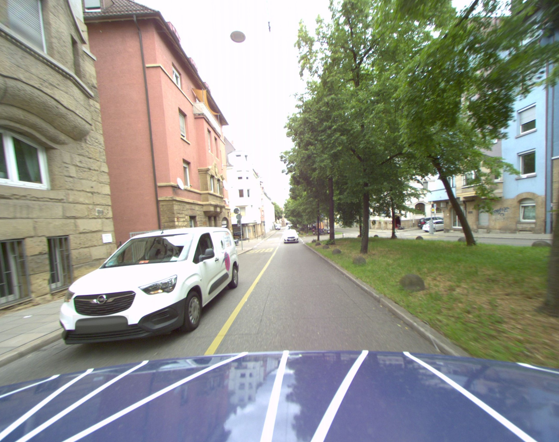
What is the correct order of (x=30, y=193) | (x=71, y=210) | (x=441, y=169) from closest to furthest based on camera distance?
(x=30, y=193) → (x=71, y=210) → (x=441, y=169)

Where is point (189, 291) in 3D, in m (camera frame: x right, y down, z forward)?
(-1.49, 1.19, 3.89)

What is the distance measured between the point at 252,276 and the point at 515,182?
893 inches

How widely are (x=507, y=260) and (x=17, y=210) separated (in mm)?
13148

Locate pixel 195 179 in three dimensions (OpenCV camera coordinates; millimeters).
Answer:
(-6088, -2983, 17468)

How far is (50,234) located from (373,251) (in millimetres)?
12284

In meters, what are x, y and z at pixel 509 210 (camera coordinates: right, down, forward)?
(19.15, -0.87, 18.97)

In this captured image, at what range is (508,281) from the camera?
4817mm

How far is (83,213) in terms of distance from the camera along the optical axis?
770 centimetres

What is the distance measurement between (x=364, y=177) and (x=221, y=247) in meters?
6.93

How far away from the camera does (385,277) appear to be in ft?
21.8

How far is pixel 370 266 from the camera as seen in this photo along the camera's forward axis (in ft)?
26.6

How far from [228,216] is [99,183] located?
17.3 meters

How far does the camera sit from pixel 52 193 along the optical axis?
22.6 feet

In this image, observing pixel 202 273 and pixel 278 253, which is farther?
pixel 278 253

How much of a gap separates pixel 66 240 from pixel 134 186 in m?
7.44

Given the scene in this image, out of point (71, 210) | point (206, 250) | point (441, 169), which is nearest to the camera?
point (206, 250)

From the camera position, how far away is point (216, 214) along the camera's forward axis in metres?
20.8

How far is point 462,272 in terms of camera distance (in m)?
6.03

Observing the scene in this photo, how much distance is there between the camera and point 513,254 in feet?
25.4

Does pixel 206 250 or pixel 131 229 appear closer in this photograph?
pixel 206 250

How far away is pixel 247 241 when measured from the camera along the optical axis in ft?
121

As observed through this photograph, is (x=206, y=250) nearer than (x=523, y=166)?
Yes
